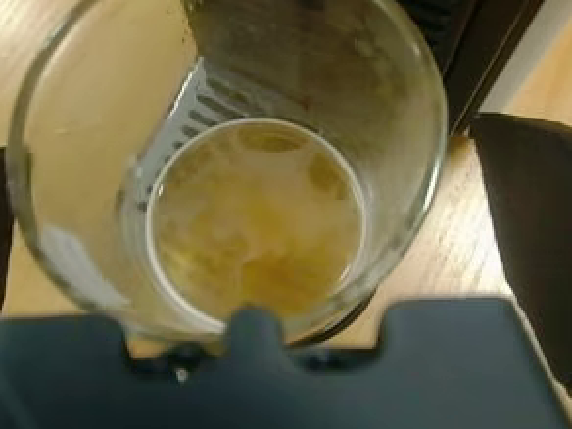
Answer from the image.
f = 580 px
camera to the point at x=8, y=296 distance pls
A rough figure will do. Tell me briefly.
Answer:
Looks like 20 cm.
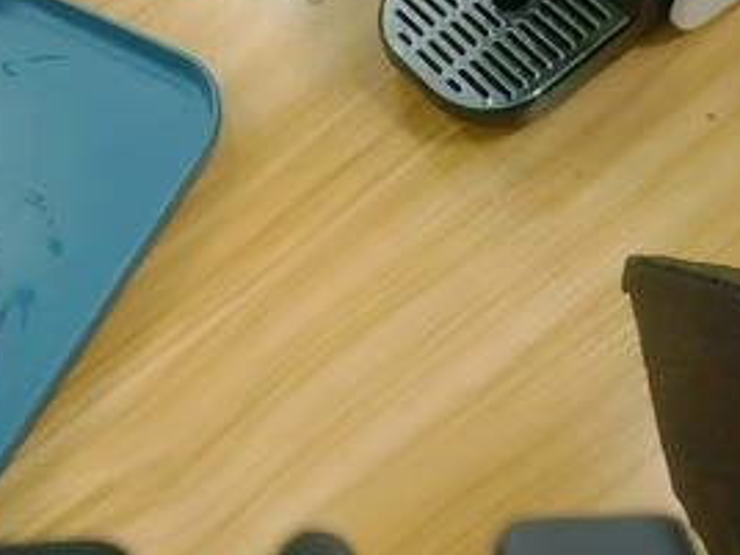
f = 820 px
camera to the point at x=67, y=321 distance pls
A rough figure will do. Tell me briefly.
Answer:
Looks like 35 cm.
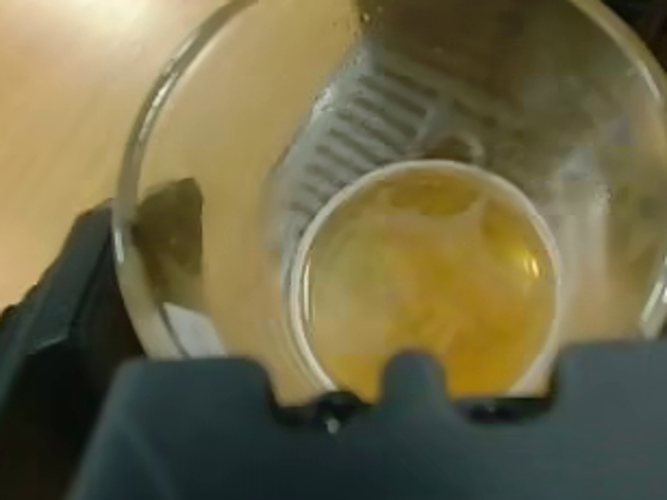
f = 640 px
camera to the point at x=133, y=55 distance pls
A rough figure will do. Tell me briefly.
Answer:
Looks like 23 cm.
